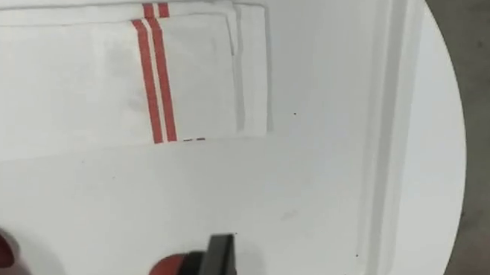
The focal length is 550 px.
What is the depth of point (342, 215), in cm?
68.2
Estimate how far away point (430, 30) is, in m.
0.62
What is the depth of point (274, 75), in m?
0.58
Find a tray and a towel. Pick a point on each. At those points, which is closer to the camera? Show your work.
Tray: pixel (103, 209), depth ≈ 58.7 cm
Towel: pixel (27, 83), depth ≈ 51.6 cm
Comparison: 51.6 < 58.7
Answer: towel
